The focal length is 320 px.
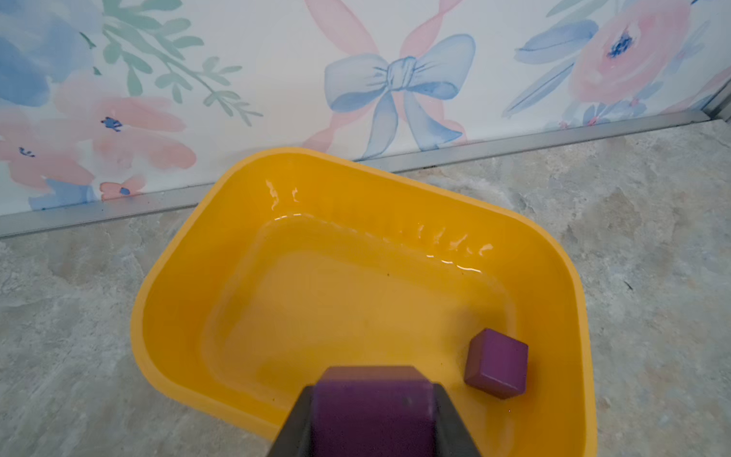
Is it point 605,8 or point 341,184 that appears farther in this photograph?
point 605,8

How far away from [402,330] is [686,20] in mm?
432

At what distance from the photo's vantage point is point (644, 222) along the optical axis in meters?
0.315

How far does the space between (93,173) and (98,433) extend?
191mm

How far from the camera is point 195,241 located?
0.667 ft

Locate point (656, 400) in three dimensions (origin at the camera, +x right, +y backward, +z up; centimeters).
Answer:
(20.7, -23.1, -11.4)

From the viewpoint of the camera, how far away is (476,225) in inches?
9.24

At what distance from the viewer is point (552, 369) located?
198mm

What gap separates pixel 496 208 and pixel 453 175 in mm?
111

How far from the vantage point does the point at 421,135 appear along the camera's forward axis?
352 millimetres

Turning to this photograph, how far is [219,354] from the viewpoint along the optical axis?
220 millimetres

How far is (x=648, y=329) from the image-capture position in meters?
0.258

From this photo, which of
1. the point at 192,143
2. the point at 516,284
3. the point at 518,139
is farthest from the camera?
the point at 518,139

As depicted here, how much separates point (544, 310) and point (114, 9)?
1.080ft

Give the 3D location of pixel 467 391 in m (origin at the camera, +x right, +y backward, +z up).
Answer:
(0.069, -0.221, -0.102)

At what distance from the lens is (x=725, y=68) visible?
40.8cm

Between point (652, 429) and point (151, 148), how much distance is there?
16.81 inches

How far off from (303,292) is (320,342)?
0.037m

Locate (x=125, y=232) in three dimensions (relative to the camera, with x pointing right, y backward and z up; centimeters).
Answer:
(-19.5, -26.8, -0.3)

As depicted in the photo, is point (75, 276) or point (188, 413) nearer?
point (188, 413)

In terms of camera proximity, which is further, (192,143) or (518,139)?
(518,139)

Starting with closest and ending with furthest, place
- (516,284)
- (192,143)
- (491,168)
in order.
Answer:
(516,284)
(192,143)
(491,168)

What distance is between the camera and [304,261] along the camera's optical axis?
0.850 feet
